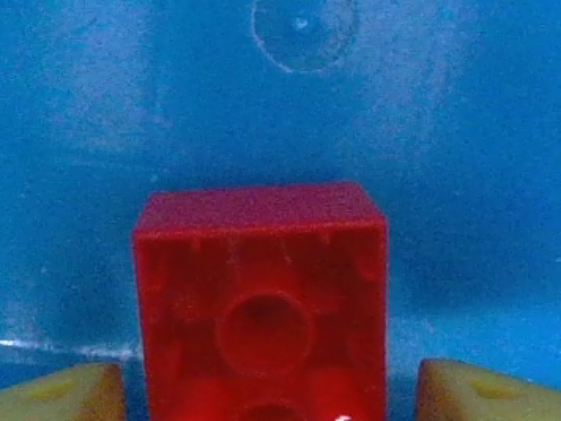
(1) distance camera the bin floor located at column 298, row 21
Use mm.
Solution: Around 91 mm.
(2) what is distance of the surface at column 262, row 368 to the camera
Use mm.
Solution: It's roughly 82 mm from the lens.
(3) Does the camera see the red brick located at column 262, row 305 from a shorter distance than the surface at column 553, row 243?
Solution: Yes
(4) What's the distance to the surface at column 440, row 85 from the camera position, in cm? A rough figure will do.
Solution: Somewhere near 10 cm.
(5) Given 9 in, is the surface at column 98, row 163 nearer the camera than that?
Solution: Yes
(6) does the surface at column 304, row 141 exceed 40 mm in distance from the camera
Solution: Yes
